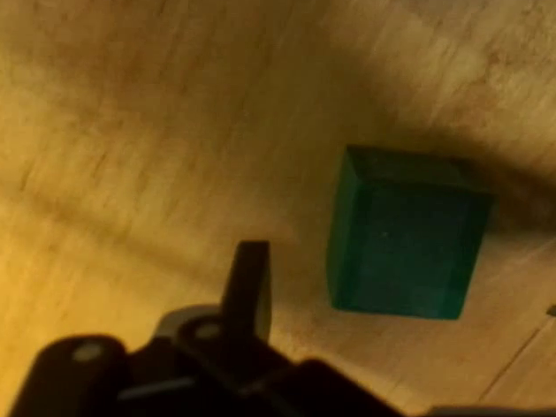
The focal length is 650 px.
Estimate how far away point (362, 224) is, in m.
0.152
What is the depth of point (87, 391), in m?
0.096
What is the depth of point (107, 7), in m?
0.152
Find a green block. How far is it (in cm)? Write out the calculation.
Pixel: (413, 249)
Edges: (396, 314), (422, 155)
Span in pixels = √((422 − 396)² + (314 − 155)²) = 161 px
True span ≈ 4.1 cm
Distance = focal length × true span / span in pixels = 650 × 4.1 / 161 = 16.6 cm
